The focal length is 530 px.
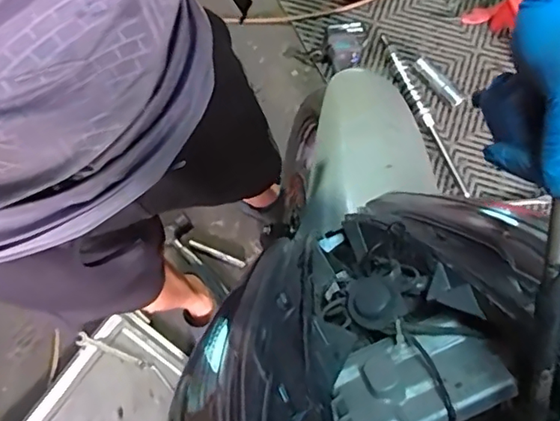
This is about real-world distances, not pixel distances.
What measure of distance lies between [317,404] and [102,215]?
244 millimetres

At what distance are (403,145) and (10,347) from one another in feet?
3.571

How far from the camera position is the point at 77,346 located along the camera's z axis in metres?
1.274

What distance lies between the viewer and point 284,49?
148.8 cm

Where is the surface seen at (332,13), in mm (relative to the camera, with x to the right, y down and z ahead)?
(146, -550, 1468)

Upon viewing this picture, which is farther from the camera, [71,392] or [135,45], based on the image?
[71,392]

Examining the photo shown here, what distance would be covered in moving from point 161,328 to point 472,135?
912 millimetres

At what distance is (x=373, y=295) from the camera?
42.7cm

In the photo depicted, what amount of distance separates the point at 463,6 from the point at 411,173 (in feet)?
3.511

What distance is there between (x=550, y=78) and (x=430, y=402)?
241 mm

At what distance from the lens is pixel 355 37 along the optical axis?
1.374m

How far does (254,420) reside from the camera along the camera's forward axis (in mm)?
377

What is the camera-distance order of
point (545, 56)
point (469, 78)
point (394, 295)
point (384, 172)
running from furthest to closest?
1. point (469, 78)
2. point (384, 172)
3. point (394, 295)
4. point (545, 56)

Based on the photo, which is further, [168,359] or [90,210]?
[168,359]

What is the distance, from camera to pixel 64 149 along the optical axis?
0.368m

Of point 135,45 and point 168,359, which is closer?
point 135,45

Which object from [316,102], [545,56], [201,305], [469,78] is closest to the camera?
[545,56]

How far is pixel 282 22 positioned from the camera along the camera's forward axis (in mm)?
1489

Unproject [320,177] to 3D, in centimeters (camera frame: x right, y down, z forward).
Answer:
(5.0, -4.0, 64.8)

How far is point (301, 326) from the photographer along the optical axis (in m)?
0.408

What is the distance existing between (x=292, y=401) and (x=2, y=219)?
266 mm

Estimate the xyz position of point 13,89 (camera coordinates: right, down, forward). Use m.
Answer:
(-0.153, -0.070, 0.314)

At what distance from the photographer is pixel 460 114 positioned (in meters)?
1.360
